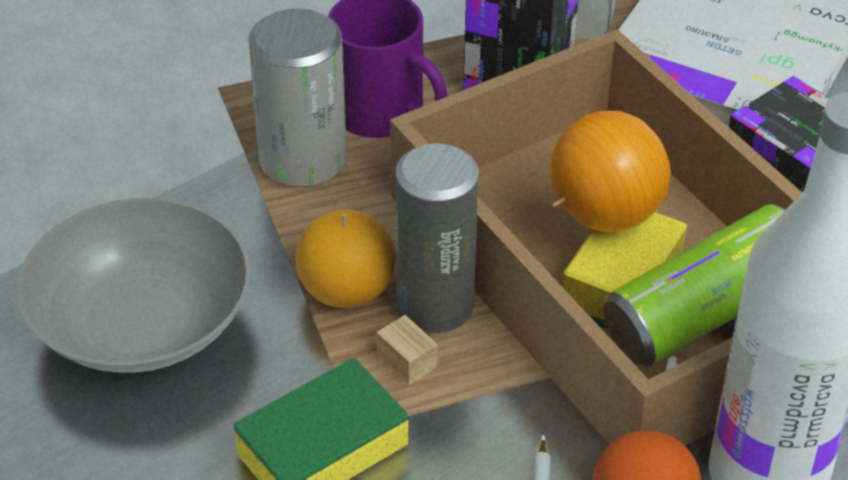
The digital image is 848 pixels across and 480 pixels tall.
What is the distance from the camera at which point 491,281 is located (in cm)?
116.9

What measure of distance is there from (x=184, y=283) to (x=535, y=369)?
254 millimetres

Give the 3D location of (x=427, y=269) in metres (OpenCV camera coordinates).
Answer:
(0.002, 0.019, 1.123)

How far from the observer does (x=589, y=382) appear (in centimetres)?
109.5

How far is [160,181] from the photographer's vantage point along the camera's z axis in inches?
91.59

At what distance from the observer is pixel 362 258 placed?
1147 mm

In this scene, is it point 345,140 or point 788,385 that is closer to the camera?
point 788,385

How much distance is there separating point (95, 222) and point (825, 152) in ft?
1.766

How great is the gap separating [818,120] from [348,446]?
0.420 m

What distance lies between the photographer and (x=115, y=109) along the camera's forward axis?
7.981 ft

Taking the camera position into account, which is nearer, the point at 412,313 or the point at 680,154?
the point at 412,313

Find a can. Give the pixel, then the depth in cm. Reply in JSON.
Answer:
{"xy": [685, 293], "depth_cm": 106.4}

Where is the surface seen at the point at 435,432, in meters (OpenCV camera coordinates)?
(0.007, 0.125, 1.112)

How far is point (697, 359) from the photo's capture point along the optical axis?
3.467 feet

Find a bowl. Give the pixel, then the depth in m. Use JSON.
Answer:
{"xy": [133, 283], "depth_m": 1.200}

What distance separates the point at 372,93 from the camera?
1.283 meters

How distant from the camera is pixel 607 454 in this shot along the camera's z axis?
1033 millimetres

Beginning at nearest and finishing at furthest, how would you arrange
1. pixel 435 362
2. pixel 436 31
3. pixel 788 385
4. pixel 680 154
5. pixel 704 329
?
pixel 788 385, pixel 704 329, pixel 435 362, pixel 680 154, pixel 436 31

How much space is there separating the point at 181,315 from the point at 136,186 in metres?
1.169
